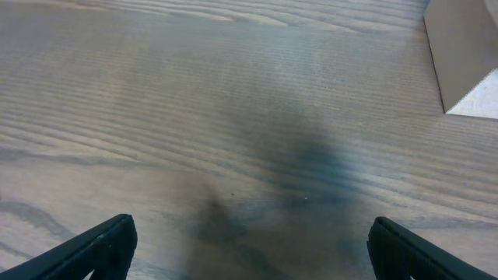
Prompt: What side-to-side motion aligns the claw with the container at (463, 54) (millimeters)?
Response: 181mm to the right or so.

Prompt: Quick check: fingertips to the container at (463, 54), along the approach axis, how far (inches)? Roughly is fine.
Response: I'd say 6in.

